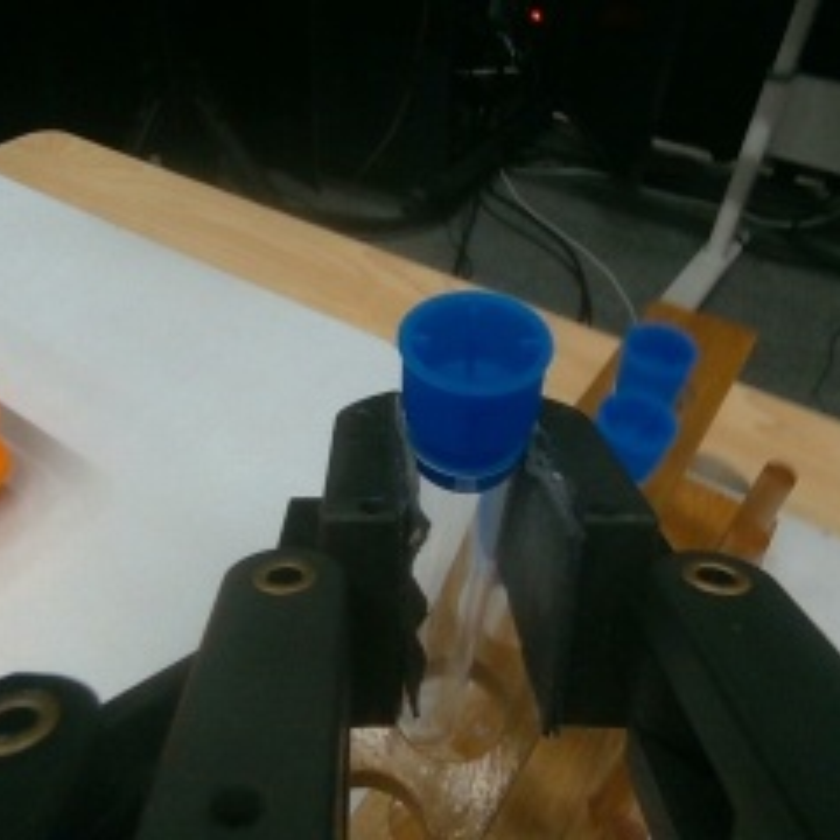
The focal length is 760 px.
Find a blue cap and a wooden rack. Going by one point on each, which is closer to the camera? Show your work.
Blue cap: pixel (474, 376), depth ≈ 7.3 cm
Wooden rack: pixel (691, 509), depth ≈ 28.0 cm
Compare the depths: 7.3 < 28.0
Answer: blue cap
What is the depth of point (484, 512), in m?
0.082
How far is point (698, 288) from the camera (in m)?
1.485
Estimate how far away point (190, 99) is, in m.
1.458
